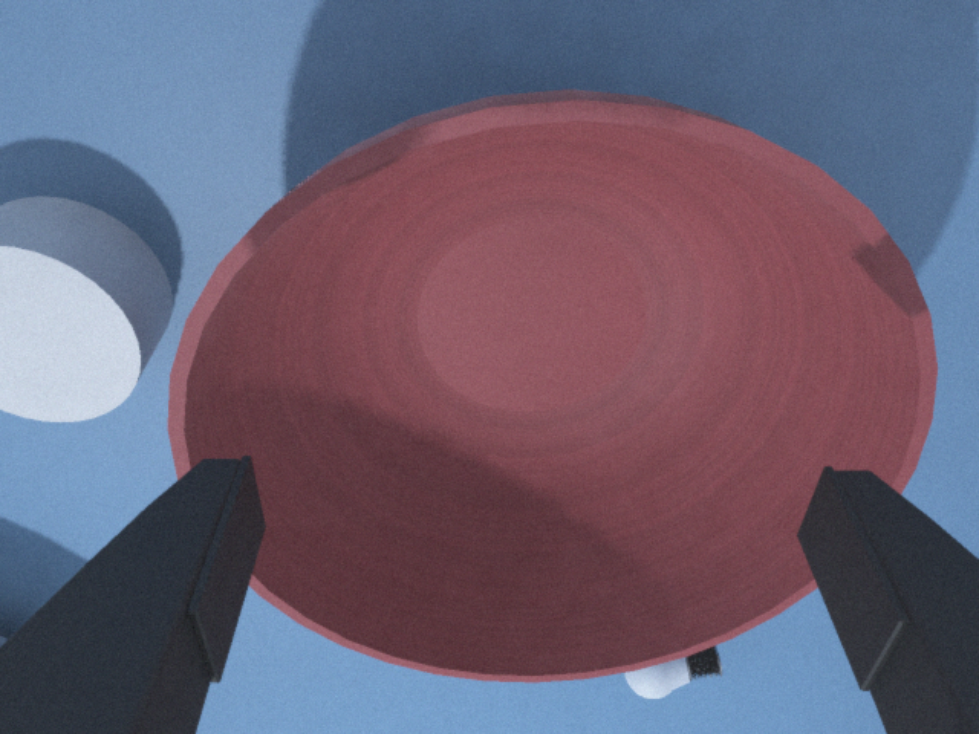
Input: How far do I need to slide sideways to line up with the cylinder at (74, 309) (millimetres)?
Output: 98 millimetres to the left.
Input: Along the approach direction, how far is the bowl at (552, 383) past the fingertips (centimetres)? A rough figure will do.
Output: 8 centimetres.
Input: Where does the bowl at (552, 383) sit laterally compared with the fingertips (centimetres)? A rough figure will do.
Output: 1 centimetre to the right.
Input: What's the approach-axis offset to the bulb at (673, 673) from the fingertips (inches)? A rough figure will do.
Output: 3 inches.
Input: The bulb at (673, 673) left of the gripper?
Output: No.
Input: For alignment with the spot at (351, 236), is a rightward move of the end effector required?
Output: No.
